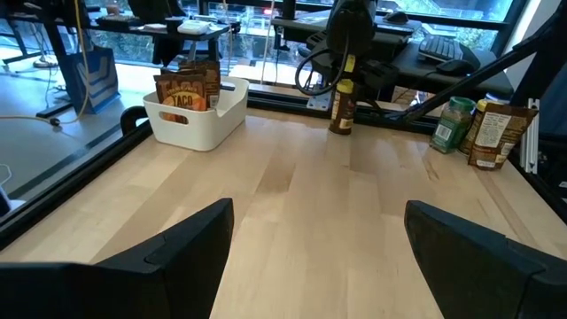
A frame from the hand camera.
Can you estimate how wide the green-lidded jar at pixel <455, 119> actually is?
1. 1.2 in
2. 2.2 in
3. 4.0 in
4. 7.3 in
2. 2.2 in
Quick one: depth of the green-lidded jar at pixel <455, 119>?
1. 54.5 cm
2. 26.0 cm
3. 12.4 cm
1. 54.5 cm
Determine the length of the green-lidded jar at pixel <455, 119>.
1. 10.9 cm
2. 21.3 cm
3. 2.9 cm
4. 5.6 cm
1. 10.9 cm
